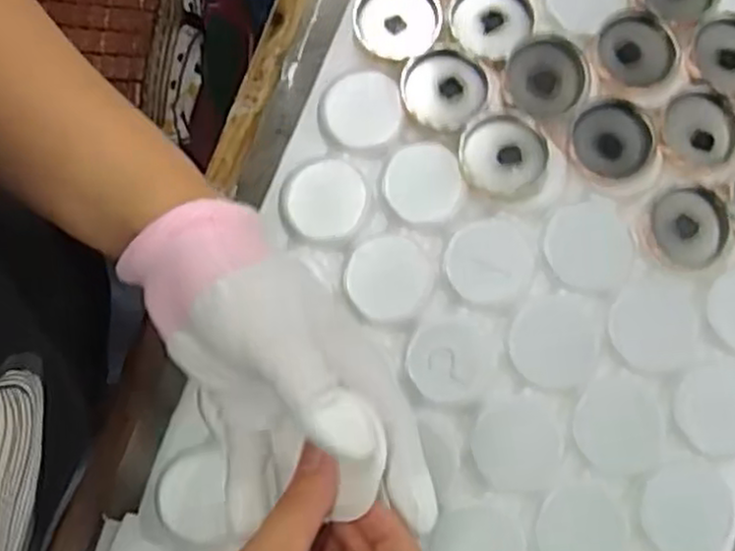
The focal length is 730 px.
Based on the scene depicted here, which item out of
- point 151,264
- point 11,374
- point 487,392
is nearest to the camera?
point 11,374

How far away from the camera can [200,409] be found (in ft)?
1.291

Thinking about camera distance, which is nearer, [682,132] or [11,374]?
[11,374]

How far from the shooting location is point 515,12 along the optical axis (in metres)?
0.420

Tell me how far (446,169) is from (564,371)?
12.7 cm

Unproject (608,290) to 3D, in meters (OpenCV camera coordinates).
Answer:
(0.131, 0.008, 0.394)

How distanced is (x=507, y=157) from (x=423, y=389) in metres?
0.135

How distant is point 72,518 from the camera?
0.615 m

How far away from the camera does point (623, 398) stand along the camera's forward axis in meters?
0.386

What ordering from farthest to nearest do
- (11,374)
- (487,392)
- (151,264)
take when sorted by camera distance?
(487,392)
(151,264)
(11,374)

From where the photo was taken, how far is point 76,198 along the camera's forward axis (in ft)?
0.993

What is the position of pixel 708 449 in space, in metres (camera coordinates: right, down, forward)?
(0.181, 0.092, 0.383)

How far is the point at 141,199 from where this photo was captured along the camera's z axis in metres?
0.305

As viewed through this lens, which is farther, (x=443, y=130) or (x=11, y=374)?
(x=443, y=130)

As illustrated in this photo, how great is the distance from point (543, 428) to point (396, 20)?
0.794 feet

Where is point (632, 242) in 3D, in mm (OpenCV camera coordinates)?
(145, -18, 398)

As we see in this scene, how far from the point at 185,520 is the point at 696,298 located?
307mm

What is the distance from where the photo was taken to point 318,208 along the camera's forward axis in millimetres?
399

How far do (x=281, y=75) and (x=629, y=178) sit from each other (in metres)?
0.380

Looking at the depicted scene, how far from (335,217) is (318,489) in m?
0.163

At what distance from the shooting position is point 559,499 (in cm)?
37.8

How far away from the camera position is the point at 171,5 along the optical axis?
0.919 metres

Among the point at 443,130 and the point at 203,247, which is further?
the point at 443,130
